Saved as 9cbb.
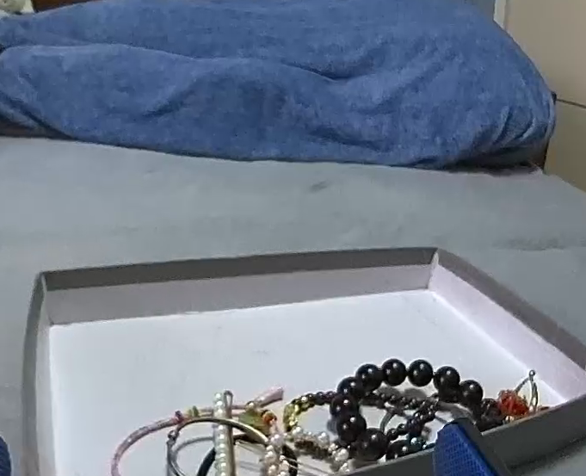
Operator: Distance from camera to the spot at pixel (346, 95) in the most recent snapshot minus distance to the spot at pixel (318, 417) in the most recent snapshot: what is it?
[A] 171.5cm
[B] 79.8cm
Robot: B
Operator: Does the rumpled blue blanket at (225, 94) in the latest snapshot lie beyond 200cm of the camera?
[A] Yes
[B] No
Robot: B
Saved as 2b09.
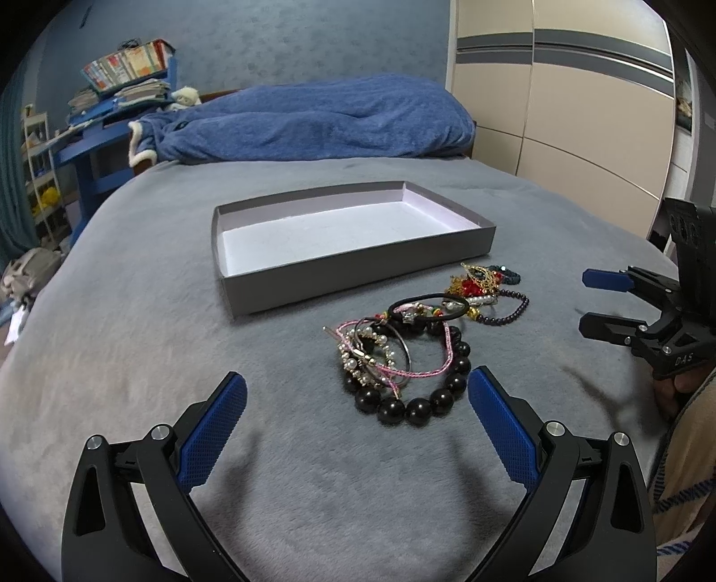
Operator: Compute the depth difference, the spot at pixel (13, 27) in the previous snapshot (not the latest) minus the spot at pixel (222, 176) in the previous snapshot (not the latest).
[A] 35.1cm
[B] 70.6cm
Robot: A
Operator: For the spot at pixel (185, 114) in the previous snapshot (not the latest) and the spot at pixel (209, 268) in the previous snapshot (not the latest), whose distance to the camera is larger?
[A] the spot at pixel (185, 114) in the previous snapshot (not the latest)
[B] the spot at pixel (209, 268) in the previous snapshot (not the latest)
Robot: A
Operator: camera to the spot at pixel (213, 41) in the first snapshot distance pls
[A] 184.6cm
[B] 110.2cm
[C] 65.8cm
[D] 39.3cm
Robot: B
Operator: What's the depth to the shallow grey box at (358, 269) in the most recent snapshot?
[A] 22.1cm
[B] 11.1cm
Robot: A
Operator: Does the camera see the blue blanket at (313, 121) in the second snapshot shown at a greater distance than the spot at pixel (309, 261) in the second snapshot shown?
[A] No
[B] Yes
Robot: B
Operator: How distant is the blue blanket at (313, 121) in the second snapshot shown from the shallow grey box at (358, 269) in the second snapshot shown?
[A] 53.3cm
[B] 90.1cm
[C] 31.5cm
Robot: B
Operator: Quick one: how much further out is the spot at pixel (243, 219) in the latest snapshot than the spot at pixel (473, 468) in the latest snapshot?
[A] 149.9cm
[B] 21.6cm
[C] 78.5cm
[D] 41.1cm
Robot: B
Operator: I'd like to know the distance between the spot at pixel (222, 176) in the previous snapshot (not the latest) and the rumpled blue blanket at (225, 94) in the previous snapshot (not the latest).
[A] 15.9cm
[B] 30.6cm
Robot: B
